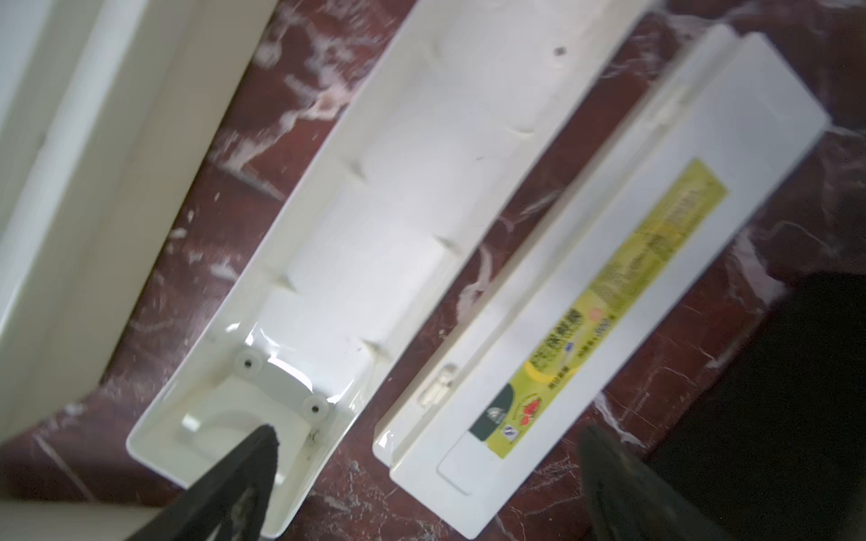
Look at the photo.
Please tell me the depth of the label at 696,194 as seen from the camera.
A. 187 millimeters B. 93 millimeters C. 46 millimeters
A.

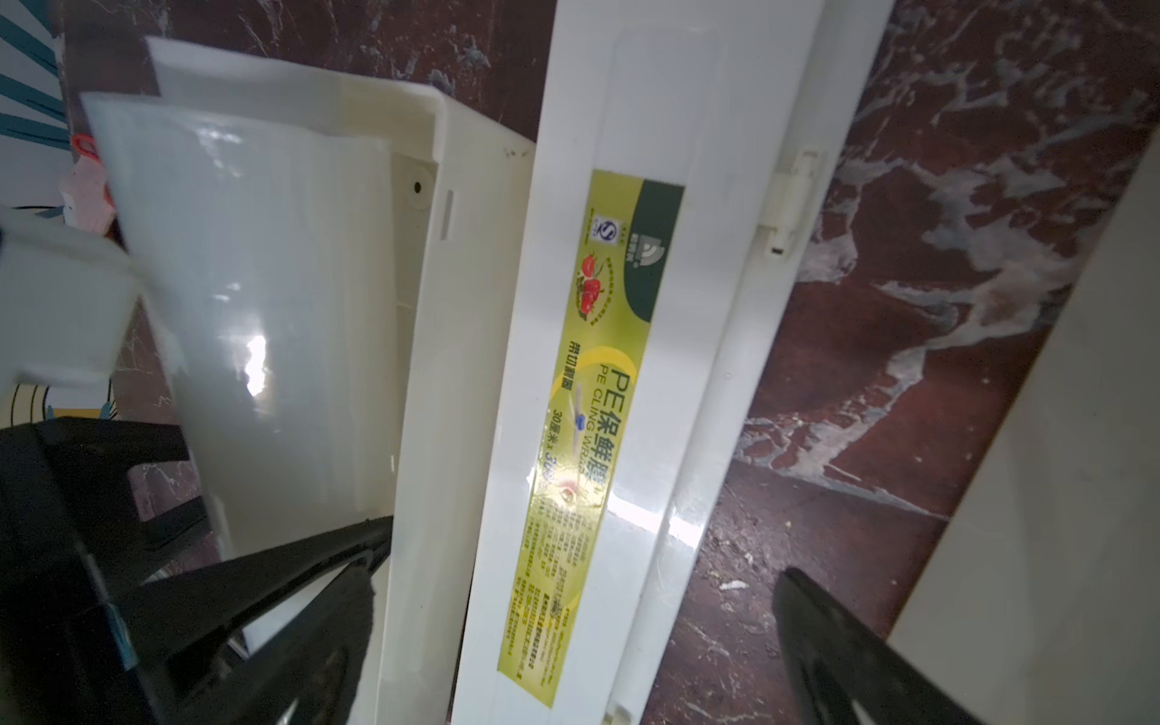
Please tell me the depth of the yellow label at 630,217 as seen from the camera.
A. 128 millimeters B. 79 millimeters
A.

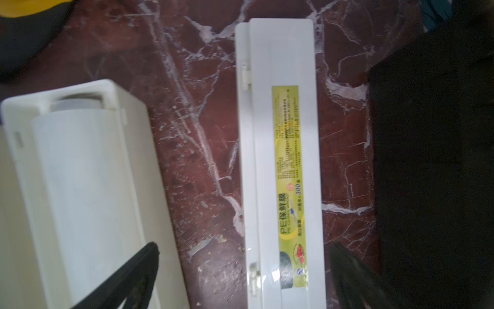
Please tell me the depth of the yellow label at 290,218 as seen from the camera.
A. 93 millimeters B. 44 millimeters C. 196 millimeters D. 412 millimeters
C.

